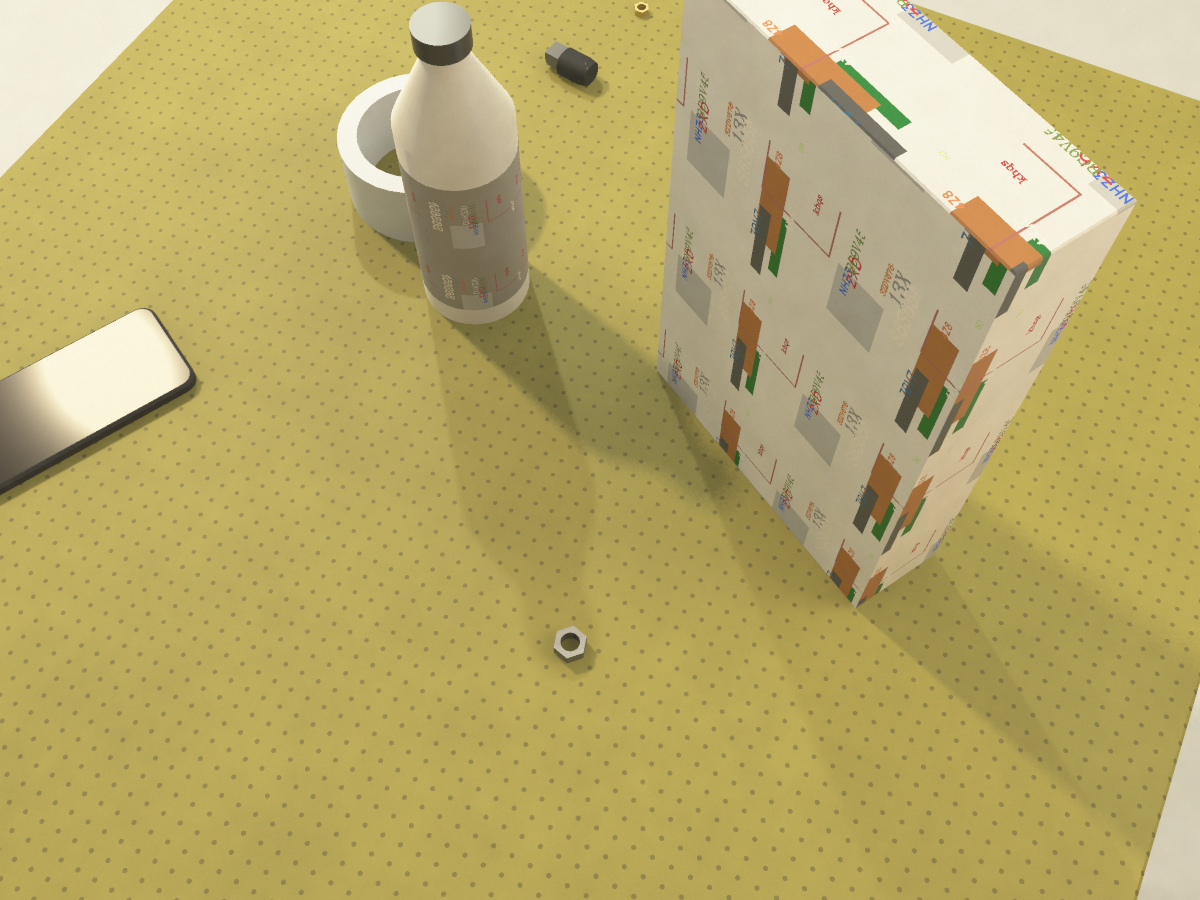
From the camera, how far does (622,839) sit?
0.617 metres

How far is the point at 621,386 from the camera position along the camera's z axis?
2.445 ft

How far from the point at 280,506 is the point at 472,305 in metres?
0.165

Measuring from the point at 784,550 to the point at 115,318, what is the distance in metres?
0.433

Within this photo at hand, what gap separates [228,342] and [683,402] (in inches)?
11.05

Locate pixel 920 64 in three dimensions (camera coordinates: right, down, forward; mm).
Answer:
(119, -143, 462)

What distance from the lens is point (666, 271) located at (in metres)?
0.662

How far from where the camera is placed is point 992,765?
2.083 ft

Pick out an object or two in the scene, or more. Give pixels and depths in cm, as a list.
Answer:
- bottle (461, 172): 64.7 cm
- plug (571, 64): 85.2 cm

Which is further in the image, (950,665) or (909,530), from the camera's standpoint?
(950,665)

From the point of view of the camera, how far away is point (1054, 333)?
0.496 m

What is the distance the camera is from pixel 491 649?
2.182 feet

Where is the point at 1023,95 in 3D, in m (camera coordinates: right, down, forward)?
(0.293, -0.245, 0.860)

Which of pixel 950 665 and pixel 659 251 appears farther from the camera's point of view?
pixel 659 251

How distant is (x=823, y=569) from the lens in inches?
27.02

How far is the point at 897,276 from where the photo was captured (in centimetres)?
47.6

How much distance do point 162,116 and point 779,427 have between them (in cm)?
49.5
